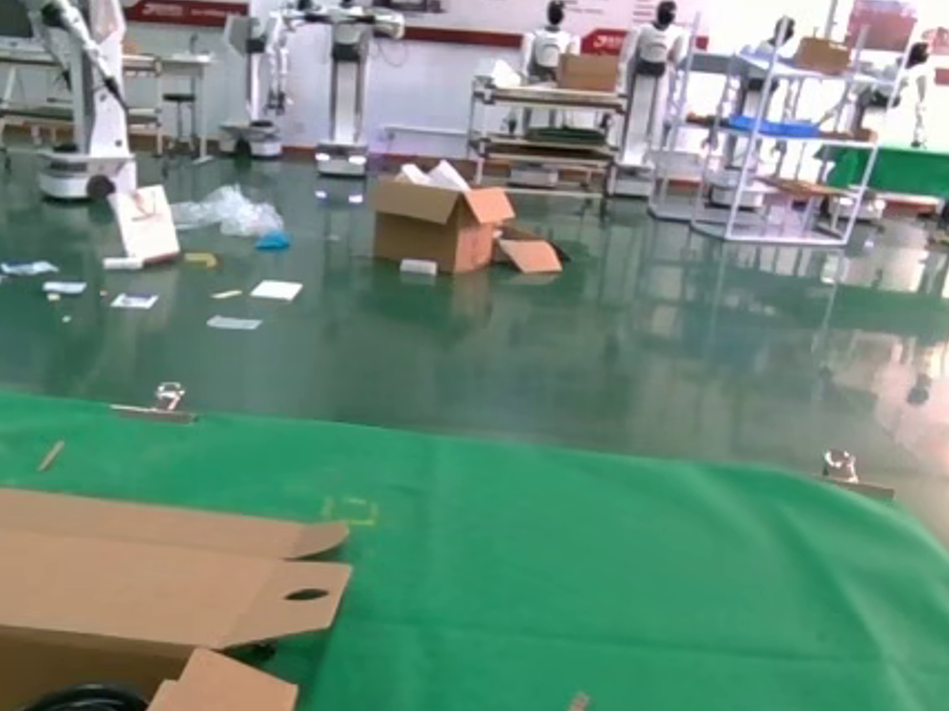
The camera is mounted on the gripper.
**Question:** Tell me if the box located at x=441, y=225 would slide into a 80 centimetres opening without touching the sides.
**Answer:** Yes.

